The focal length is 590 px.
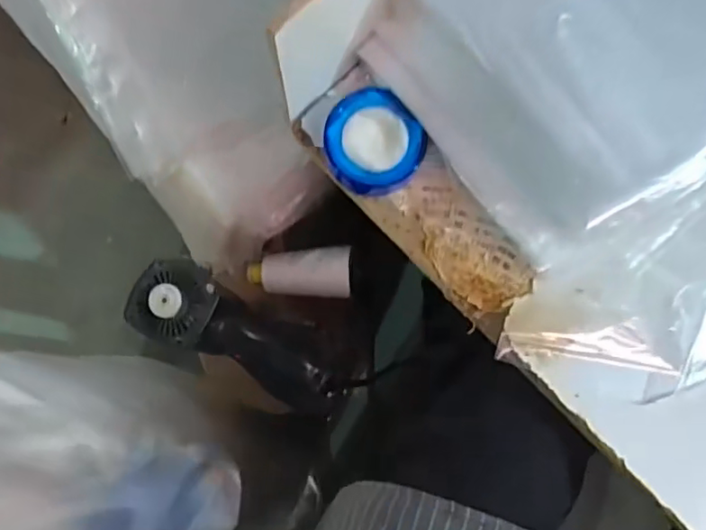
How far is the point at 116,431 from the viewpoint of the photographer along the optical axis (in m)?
0.510

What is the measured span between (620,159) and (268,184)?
0.334m

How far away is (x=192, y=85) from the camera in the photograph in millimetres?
576

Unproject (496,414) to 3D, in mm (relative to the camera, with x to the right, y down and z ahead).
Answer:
(109, 114, 454)

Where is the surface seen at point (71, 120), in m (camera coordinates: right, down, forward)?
(-0.456, -0.234, 0.944)

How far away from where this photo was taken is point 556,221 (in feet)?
1.247

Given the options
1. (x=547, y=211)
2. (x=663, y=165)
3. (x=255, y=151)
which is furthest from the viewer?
(x=255, y=151)

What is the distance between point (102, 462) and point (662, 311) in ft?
1.423

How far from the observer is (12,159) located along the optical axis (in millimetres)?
929

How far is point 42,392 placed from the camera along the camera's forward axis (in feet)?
1.673

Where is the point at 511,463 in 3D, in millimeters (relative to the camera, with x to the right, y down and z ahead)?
(117, 147, 442)

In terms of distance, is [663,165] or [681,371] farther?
[681,371]

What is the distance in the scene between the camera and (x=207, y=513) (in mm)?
447

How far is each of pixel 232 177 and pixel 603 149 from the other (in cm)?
35.3

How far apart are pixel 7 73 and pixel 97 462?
0.751m

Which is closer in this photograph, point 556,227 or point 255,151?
point 556,227

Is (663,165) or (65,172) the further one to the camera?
(65,172)

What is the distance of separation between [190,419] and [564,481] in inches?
13.63

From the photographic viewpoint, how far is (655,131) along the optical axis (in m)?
0.339

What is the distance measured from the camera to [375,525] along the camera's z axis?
417 mm

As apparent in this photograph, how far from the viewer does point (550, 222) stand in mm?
383

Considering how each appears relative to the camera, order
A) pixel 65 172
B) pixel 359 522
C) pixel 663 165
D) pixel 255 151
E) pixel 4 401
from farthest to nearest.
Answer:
pixel 65 172
pixel 255 151
pixel 4 401
pixel 359 522
pixel 663 165

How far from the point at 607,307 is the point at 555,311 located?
34 mm
